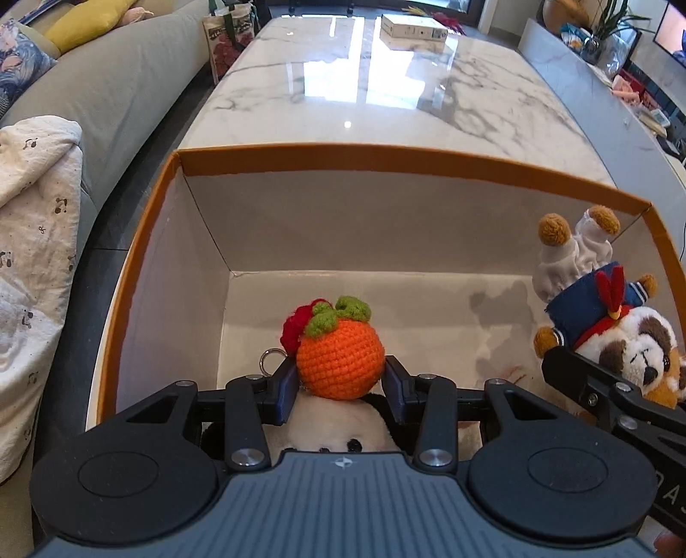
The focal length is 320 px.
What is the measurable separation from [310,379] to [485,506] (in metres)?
0.09

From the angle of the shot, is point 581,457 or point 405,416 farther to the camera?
point 405,416

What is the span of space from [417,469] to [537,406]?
0.147 feet

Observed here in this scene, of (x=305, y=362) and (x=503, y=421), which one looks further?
(x=305, y=362)

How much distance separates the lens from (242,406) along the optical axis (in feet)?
0.27

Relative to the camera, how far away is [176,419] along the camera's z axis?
7.1 cm

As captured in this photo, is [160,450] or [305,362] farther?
[305,362]

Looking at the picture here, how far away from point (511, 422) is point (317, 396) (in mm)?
76

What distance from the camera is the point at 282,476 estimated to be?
55mm

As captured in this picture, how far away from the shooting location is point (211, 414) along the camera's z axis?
89 mm

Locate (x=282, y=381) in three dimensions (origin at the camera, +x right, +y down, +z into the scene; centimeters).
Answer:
(-2.3, 3.3, 10.9)

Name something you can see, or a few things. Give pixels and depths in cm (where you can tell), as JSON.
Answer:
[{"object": "white blanket", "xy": [30, 257]}, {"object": "orange crocheted fruit", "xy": [339, 360], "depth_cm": 11.7}, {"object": "grey sofa", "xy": [107, 94]}, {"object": "long white marble table", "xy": [386, 99]}, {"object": "dog", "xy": [608, 326]}, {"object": "small white carton", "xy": [413, 27]}]

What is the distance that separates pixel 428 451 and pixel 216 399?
0.06 metres

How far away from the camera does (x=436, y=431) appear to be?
70 mm

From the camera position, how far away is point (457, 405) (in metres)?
0.08

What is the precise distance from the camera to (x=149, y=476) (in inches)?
1.84

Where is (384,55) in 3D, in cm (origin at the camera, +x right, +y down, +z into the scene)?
(6.6, -39.9, 44.0)

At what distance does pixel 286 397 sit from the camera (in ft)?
0.35
